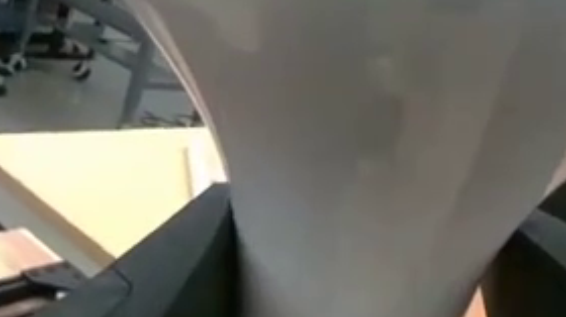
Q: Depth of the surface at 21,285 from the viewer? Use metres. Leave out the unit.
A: 0.684
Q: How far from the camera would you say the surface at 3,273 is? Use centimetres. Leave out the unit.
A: 71.7
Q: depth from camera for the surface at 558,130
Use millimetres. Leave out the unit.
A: 69
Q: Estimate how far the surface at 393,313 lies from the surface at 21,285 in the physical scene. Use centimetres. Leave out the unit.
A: 67.2
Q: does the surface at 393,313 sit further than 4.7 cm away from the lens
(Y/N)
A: Y.
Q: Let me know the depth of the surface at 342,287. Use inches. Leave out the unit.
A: 3.2
